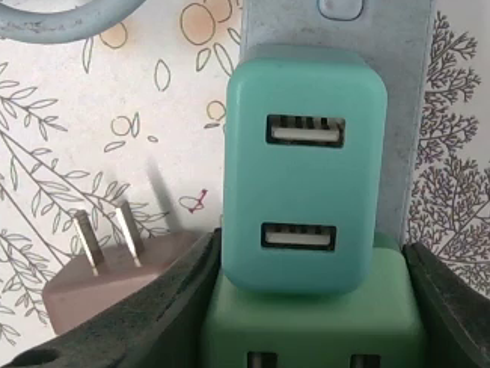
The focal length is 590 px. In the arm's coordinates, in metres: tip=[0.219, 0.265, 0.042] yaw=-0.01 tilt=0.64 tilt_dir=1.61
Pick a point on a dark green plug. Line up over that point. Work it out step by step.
Dark green plug: at (299, 367)
Spot straight below the gripper: (317, 251)
Offset right in the picture ~ -0.001 m
Offset up in the picture ~ -0.002 m
Picture right, in the arm's axes = (cos(yaw), sin(yaw)) = (cos(-0.01), sin(-0.01)) = (1.000, -0.010)
Picture up, in the arm's axes = (-sin(yaw), cos(yaw)) = (0.010, 1.000)
Move = offset right * picture right + offset up * picture up = -0.001 * (1.000, -0.010) + (-0.002) * (0.010, 1.000) = (-0.001, -0.002) m
New position = tip + move = (0.219, 0.265) + (-0.001, -0.002) = (0.218, 0.263) m
Distance to move = sqrt((-0.001)**2 + (-0.002)**2) = 0.002 m
Lined up to begin with (within 0.02 m)? 0.002 < 0.02, so yes
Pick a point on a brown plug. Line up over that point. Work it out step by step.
Brown plug: at (98, 279)
Spot straight below the gripper: (317, 251)
Offset right in the picture ~ -0.061 m
Offset up in the picture ~ -0.013 m
Picture right, in the arm's axes = (cos(yaw), sin(yaw)) = (cos(-0.01), sin(-0.01)) = (1.000, -0.010)
Picture up, in the arm's axes = (-sin(yaw), cos(yaw)) = (0.010, 1.000)
Move = offset right * picture right + offset up * picture up = -0.061 * (1.000, -0.010) + (-0.013) * (0.010, 1.000) = (-0.061, -0.012) m
New position = tip + move = (0.219, 0.265) + (-0.061, -0.012) = (0.158, 0.253) m
Distance to move = sqrt((-0.061)**2 + (-0.012)**2) = 0.062 m
Lined up to begin with (within 0.02 m)? 0.062 >= 0.02, so no
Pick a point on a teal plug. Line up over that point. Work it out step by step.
Teal plug: at (306, 106)
Spot straight below the gripper: (317, 251)
Offset right in the picture ~ 0.001 m
Offset up in the picture ~ 0.041 m
Picture right, in the arm's axes = (cos(yaw), sin(yaw)) = (cos(-0.01), sin(-0.01)) = (1.000, -0.010)
Picture up, in the arm's axes = (-sin(yaw), cos(yaw)) = (0.010, 1.000)
Move = offset right * picture right + offset up * picture up = 0.001 * (1.000, -0.010) + 0.041 * (0.010, 1.000) = (0.001, 0.041) m
New position = tip + move = (0.219, 0.265) + (0.001, 0.041) = (0.220, 0.306) m
Distance to move = sqrt(0.001**2 + 0.041**2) = 0.041 m
Lined up to begin with (within 0.02 m)? 0.041 >= 0.02, so no
